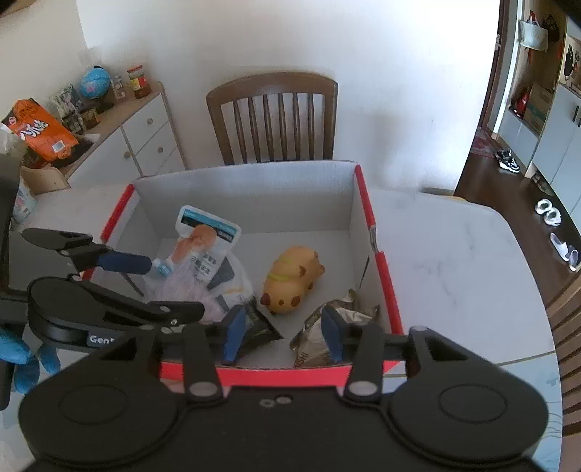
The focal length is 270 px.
Question: Based on this photo, what's the distance between the box at 360,203 and the sideboard at 145,142?
Options: 90.7 centimetres | 41.6 centimetres
Answer: 90.7 centimetres

Question: Give me the range from the camera to the sideboard at 145,142.
Options: 644.5 centimetres | 167.7 centimetres | 328.7 centimetres | 85.5 centimetres
Answer: 85.5 centimetres

Question: From this vantage point, how far off is the box at 360,203?
Options: 38.7 centimetres | 56.6 centimetres | 18.2 centimetres | 26.5 centimetres
Answer: 26.5 centimetres

Question: Calculate the distance from the wooden chair at 272,83 to the globe at 95,82.
Options: 72.6 centimetres | 119.8 centimetres
Answer: 72.6 centimetres

Question: which is nearer, the globe at 95,82 or point 315,167
Options: point 315,167 | the globe at 95,82
Answer: point 315,167

Question: How far is point 228,160 from where the picture was taken?
Options: 202.0 centimetres | 100.9 centimetres
Answer: 100.9 centimetres

Question: depth from camera for the wooden chair at 272,83
Options: 80.7 centimetres | 45.0 centimetres
Answer: 80.7 centimetres

